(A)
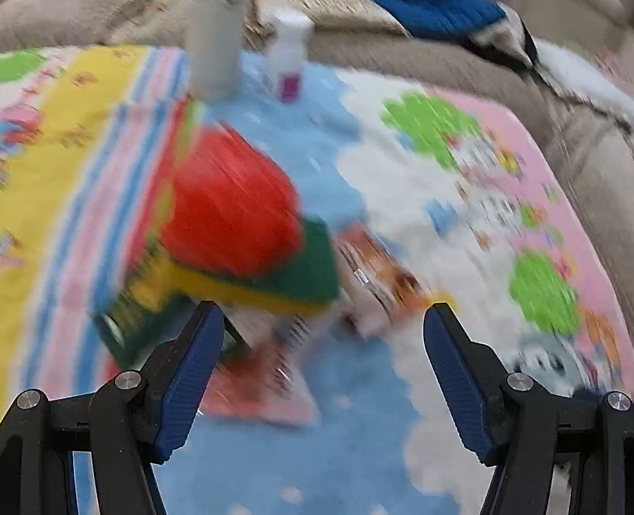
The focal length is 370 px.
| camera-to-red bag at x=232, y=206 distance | 0.124 m |
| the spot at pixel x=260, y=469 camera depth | 0.186 m |
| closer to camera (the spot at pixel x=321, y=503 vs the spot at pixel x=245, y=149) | The spot at pixel x=245, y=149 |
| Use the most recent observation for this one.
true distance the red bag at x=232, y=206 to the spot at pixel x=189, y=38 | 0.309 m |
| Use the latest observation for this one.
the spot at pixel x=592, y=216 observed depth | 0.879 m |
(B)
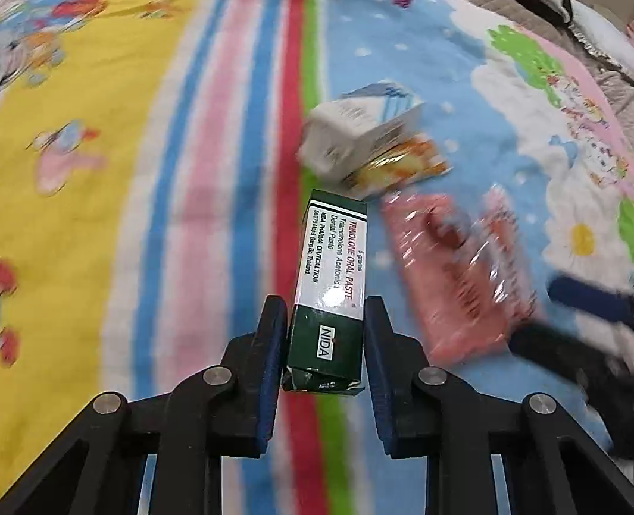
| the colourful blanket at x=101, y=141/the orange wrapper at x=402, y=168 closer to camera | The colourful blanket |
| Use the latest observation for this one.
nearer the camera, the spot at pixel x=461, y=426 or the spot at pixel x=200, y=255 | The spot at pixel x=461, y=426 |
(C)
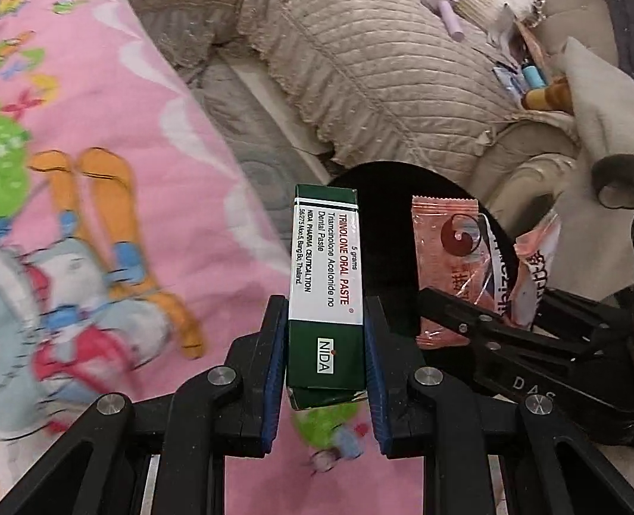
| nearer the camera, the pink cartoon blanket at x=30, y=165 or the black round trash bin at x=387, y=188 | The pink cartoon blanket |
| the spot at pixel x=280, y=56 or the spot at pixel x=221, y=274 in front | The spot at pixel x=221, y=274 |
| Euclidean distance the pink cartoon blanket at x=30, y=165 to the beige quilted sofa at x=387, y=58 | 0.694 m |
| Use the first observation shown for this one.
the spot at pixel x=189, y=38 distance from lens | 0.322 m |
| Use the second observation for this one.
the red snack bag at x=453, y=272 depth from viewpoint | 0.170 m |
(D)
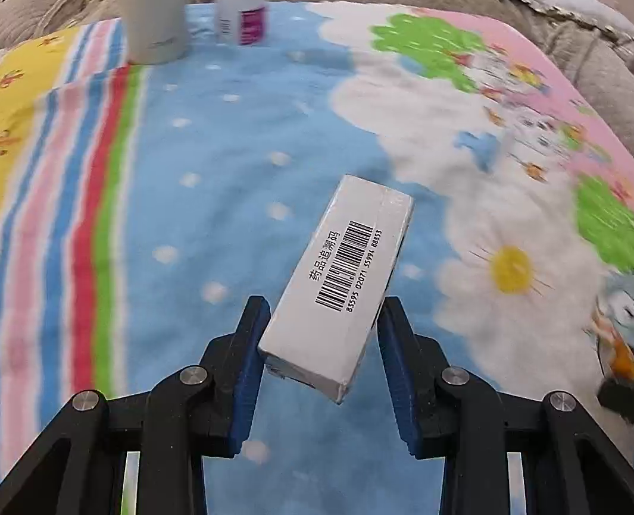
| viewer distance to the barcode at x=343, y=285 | 0.106 m |
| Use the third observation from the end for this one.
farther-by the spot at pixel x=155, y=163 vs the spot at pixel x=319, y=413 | 0.025 m |
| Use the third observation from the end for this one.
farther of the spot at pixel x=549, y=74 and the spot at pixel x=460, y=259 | The spot at pixel x=549, y=74 |
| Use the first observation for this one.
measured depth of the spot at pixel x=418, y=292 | 0.284 m |
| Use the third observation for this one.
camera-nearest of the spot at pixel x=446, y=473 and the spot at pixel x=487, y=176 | The spot at pixel x=446, y=473 |
